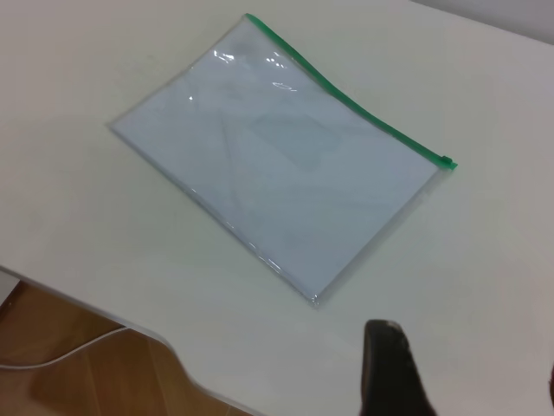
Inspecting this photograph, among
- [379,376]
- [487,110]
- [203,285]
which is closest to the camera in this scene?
[379,376]

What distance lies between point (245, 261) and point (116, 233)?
0.123 meters

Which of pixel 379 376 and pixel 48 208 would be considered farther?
pixel 48 208

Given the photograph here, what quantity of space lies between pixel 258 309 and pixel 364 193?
0.160 meters

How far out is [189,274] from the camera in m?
0.470

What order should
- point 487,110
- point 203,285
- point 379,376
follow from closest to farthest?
1. point 379,376
2. point 203,285
3. point 487,110

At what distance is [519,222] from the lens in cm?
51.1

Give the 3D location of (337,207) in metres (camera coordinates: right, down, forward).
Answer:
(0.063, -0.005, 0.512)

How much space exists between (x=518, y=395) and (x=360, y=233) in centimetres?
18.5

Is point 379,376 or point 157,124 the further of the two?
point 157,124

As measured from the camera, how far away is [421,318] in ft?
1.493

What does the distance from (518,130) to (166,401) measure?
0.789m

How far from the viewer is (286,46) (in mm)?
625

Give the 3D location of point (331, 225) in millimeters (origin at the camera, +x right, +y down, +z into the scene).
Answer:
(56, 13, 501)

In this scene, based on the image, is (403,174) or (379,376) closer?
(379,376)

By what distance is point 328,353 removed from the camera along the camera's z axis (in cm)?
43.6

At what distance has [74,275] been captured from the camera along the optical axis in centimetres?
46.6

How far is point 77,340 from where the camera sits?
107.3 centimetres

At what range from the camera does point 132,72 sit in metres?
0.600

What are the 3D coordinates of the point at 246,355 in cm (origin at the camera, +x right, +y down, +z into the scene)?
(-2.1, 11.7, 43.3)

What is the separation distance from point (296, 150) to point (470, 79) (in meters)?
0.229

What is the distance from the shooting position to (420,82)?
1.981 feet

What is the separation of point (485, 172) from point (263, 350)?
29.1 cm
